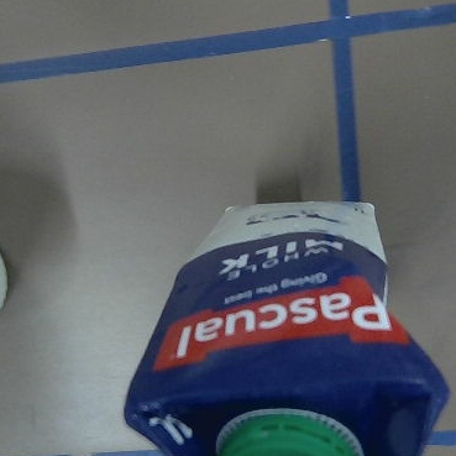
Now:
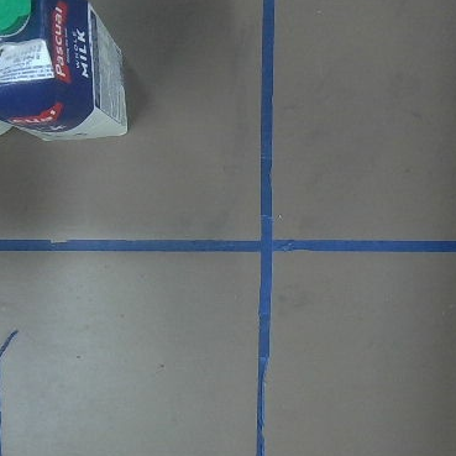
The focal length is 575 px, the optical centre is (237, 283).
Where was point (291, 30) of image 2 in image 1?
[383, 129]
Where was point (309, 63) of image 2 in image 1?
[416, 176]
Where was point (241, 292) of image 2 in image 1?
out of view
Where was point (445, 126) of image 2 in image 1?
out of view
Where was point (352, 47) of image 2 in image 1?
out of view
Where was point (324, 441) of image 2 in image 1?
out of view
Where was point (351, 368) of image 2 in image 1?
out of view
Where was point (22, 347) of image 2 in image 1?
out of view
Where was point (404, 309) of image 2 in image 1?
out of view
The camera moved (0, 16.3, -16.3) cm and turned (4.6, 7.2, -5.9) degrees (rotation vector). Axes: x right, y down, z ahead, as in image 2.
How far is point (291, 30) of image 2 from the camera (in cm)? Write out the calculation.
Same point in image 1: (383, 129)
Lens distortion: small
Without the rotation = (383, 129) rotated by (-4.6, -7.2, 5.9) degrees = (318, 192)
Shift in y = 192 − 30 = 162 px
Pixels from centre = 192 − 283 = -91 px
Depth = (focal length × move down − pixels from centre × move ahead) ÷ shift = (575 × 16.3 − (-91) × (-16.3)) ÷ 162 = (9372.5 − 1483.3) ÷ 162 = 7889.2 ÷ 162 = 48.7 cm
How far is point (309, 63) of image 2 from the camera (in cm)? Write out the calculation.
Same point in image 1: (416, 176)
Lens distortion: small
Without the rotation = (416, 176) rotated by (-4.6, -7.2, 5.9) degrees = (345, 240)
Shift in y = 240 − 63 = 177 px
Pixels from centre = 240 − 283 = -43 px
Depth = (focal length × move down − pixels from centre × move ahead) ÷ shift = (575 × 16.3 − (-43) × (-16.3)) ÷ 177 = (9372.5 − 700.9) ÷ 177 = 8671.6 ÷ 177 = 49.0 cm
